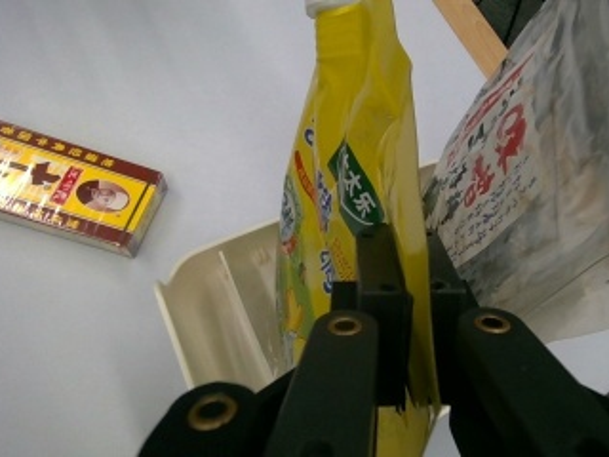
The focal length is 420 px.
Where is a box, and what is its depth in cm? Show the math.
Location: (56, 181)
Opposite edges: (41, 228), (69, 143)
Span in the image = √((69 − 41)² + (228 − 143)²) = 89 px
Real span ≈ 6.1 cm
Distance from the camera = focal length × real span ÷ span in the image = 420 × 6.1 ÷ 89 = 28.8 cm
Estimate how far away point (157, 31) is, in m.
0.356
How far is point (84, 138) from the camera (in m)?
0.308
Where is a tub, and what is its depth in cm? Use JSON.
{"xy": [214, 305], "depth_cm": 28.0}
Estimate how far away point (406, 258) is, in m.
0.083
